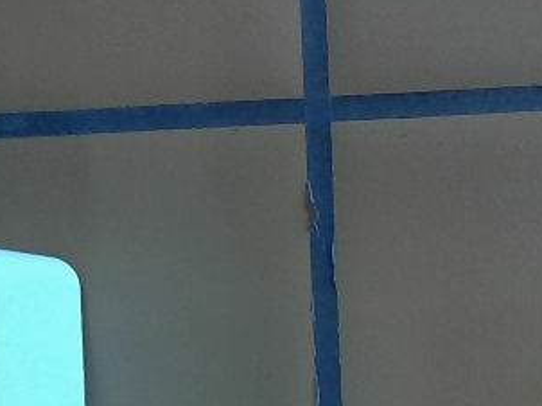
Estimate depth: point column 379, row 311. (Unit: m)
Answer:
0.323 metres.
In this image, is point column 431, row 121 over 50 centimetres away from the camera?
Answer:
No.
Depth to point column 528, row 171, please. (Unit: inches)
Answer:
12.5 inches.
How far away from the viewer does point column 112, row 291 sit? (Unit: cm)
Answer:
33.9 centimetres.
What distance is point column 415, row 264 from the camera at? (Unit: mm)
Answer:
322 millimetres.
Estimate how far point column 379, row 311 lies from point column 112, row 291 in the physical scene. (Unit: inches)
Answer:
4.2 inches.
